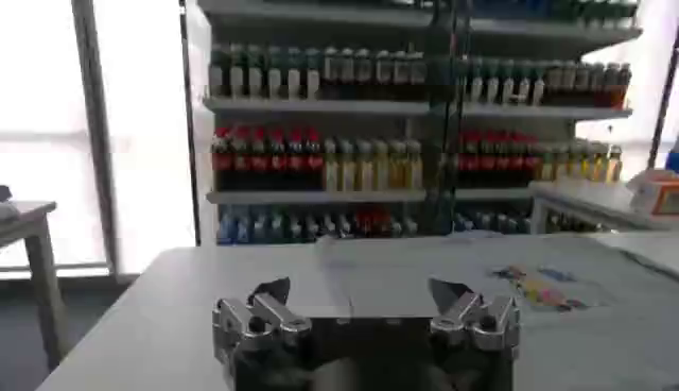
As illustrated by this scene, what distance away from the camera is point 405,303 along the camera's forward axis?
0.477 metres

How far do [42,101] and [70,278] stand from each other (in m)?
0.974

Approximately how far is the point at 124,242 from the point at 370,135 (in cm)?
149.2

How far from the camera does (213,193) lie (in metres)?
1.347

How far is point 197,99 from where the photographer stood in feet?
4.237

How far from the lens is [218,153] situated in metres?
1.345

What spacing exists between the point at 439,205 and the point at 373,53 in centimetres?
66.6

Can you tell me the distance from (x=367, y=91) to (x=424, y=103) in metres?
0.243

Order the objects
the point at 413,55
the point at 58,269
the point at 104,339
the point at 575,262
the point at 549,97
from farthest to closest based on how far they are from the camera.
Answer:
1. the point at 58,269
2. the point at 549,97
3. the point at 413,55
4. the point at 575,262
5. the point at 104,339

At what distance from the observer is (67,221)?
75.09 inches

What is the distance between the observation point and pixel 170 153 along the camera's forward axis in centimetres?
188.7

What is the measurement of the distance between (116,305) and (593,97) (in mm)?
1965

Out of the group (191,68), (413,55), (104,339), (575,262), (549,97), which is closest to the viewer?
(104,339)

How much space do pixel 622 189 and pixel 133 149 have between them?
7.314 feet

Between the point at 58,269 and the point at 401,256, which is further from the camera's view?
the point at 58,269

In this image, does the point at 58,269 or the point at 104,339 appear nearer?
the point at 104,339

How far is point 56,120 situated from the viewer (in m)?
1.785

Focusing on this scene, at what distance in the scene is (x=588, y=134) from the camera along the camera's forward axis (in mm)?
1930

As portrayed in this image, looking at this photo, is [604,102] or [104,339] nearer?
[104,339]

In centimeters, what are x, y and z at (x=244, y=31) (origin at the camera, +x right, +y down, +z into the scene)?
(-42.2, -74.1, 153.2)

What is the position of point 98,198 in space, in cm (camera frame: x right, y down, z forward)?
(-130.5, -1.0, 187.0)

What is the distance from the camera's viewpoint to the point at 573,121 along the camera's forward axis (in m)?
1.909

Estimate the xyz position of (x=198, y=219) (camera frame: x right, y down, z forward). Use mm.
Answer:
(-517, 71, 1277)
